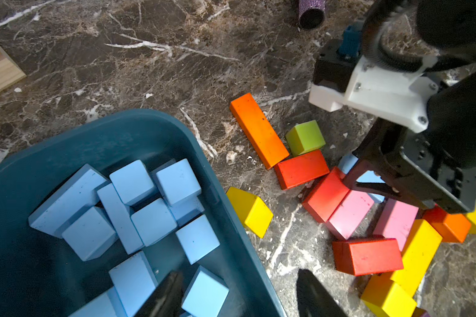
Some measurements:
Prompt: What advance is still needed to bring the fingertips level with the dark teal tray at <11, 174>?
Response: 6.9 centimetres

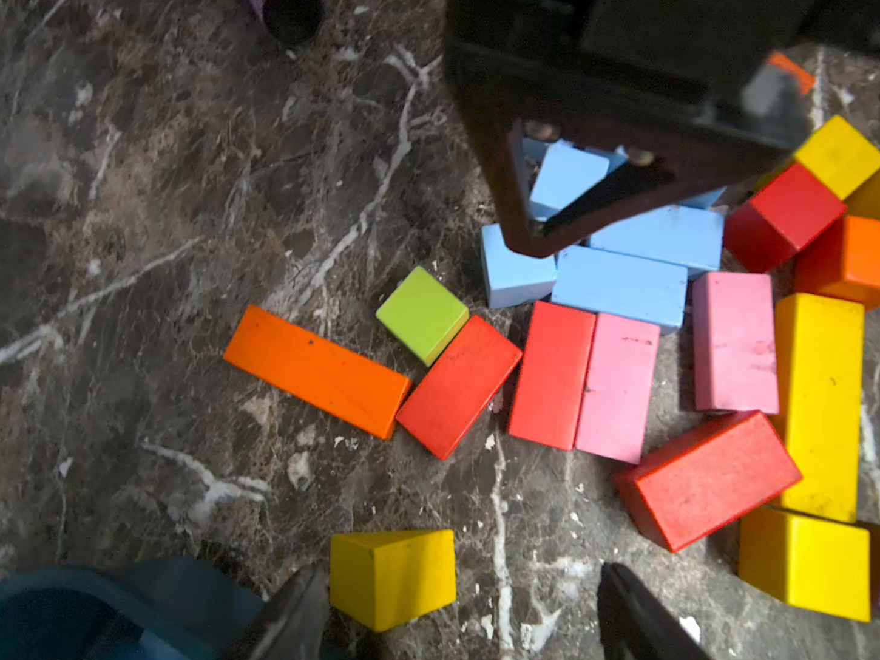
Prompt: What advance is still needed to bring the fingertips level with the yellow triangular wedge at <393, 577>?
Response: 4.7 centimetres

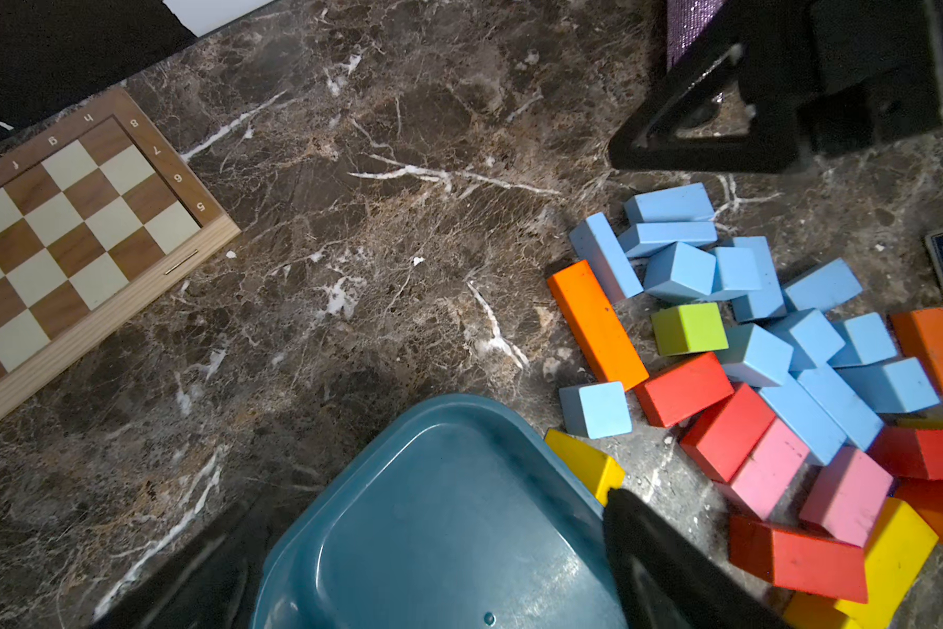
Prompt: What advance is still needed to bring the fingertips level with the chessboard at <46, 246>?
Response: 14.8 centimetres

